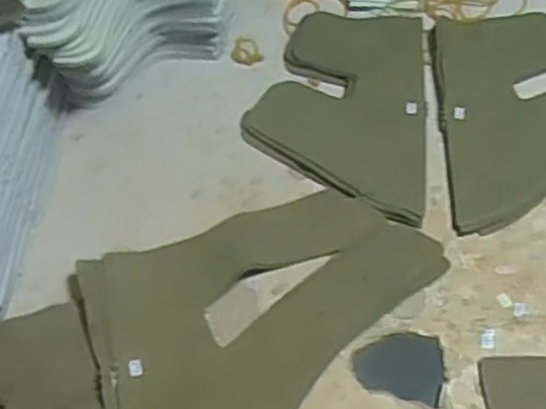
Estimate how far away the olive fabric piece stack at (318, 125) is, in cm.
43.4
